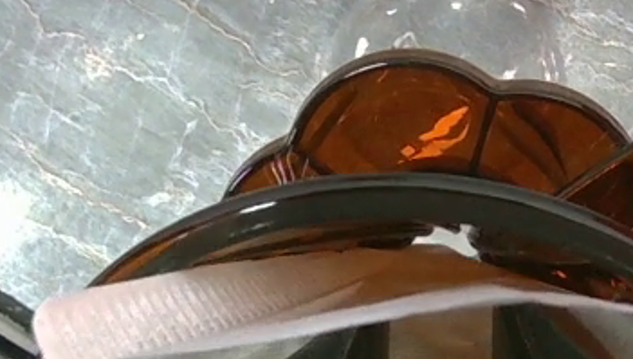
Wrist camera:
Q1. From the camera's point of view, which is nearer: the white coffee filter at [231, 296] or the spot at [579, 87]?
A1. The white coffee filter at [231, 296] is the nearer one.

Q2. What's nearer the camera in this picture, the spot at [601, 285] or the spot at [192, 31]?
A2. The spot at [601, 285] is the nearer one.

Q3. Estimate the camera's range to the spot at [345, 136]. (in metres)
A3. Maybe 0.152 m.

Q4. Estimate how far from the lens the spot at [96, 123] is. (in metres)
A4. Its depth is about 0.322 m.

